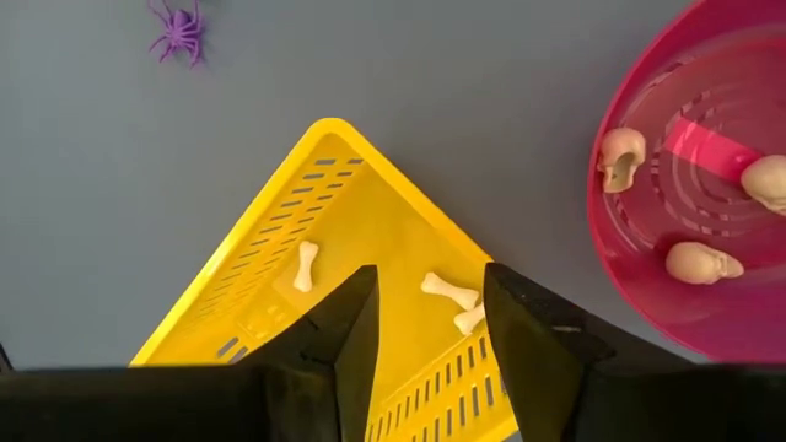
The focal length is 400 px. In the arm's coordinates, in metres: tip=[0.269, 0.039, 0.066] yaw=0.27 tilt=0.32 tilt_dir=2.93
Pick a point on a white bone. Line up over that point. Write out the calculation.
White bone: pixel (435, 286)
Going straight down, the gripper lands at: (464, 230)
Gap right in the picture ~ -0.011 m
Gap up in the picture ~ -0.026 m
Picture right, in the arm's axes = (cos(yaw), sin(yaw)) = (cos(0.27), sin(0.27)) = (0.964, 0.267)
Picture up, in the arm's axes = (-sin(yaw), cos(yaw)) = (-0.267, 0.964)
Move = gap right * picture right + gap up * picture up = -0.011 * (0.964, 0.267) + (-0.026) * (-0.267, 0.964) = (-0.004, -0.028) m
Goal = tip + move = (0.269, 0.039) + (-0.004, -0.028) = (0.265, 0.011) m
Distance to move = sqrt((-0.004)**2 + (-0.028)**2) = 0.028 m
Already lined up (within 0.02 m)? 0.028 >= 0.02, so no
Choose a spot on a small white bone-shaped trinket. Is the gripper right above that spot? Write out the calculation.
Small white bone-shaped trinket: pixel (468, 319)
Going straight down, the gripper lands at: (464, 230)
Gap right in the picture ~ 0.004 m
Gap up in the picture ~ -0.039 m
Picture right, in the arm's axes = (cos(yaw), sin(yaw)) = (cos(0.27), sin(0.27)) = (0.964, 0.267)
Picture up, in the arm's axes = (-sin(yaw), cos(yaw)) = (-0.267, 0.964)
Move = gap right * picture right + gap up * picture up = 0.004 * (0.964, 0.267) + (-0.039) * (-0.267, 0.964) = (0.014, -0.037) m
Goal = tip + move = (0.269, 0.039) + (0.014, -0.037) = (0.283, 0.002) m
Distance to move = sqrt(0.014**2 + (-0.037)**2) = 0.040 m
Lined up (within 0.02 m)? 0.040 >= 0.02, so no
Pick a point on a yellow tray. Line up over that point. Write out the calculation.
Yellow tray: pixel (337, 200)
Going straight down, the gripper lands at: (464, 230)
Gap right in the picture ~ -0.057 m
Gap up in the picture ~ 0.011 m
Picture right, in the arm's axes = (cos(yaw), sin(yaw)) = (cos(0.27), sin(0.27)) = (0.964, 0.267)
Picture up, in the arm's axes = (-sin(yaw), cos(yaw)) = (-0.267, 0.964)
Move = gap right * picture right + gap up * picture up = -0.057 * (0.964, 0.267) + 0.011 * (-0.267, 0.964) = (-0.058, -0.005) m
Goal = tip + move = (0.269, 0.039) + (-0.058, -0.005) = (0.211, 0.034) m
Distance to move = sqrt((-0.058)**2 + (-0.005)**2) = 0.058 m
Already lined up (within 0.02 m)? 0.058 >= 0.02, so no
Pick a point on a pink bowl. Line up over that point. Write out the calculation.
Pink bowl: pixel (700, 97)
Going straight down, the gripper lands at: (464, 230)
Gap right in the picture ~ 0.081 m
Gap up in the picture ~ 0.053 m
Picture right, in the arm's axes = (cos(yaw), sin(yaw)) = (cos(0.27), sin(0.27)) = (0.964, 0.267)
Picture up, in the arm's axes = (-sin(yaw), cos(yaw)) = (-0.267, 0.964)
Move = gap right * picture right + gap up * picture up = 0.081 * (0.964, 0.267) + 0.053 * (-0.267, 0.964) = (0.064, 0.073) m
Goal = tip + move = (0.269, 0.039) + (0.064, 0.073) = (0.333, 0.112) m
Distance to move = sqrt(0.064**2 + 0.073**2) = 0.097 m
Already lined up (within 0.02 m)? 0.097 >= 0.02, so no
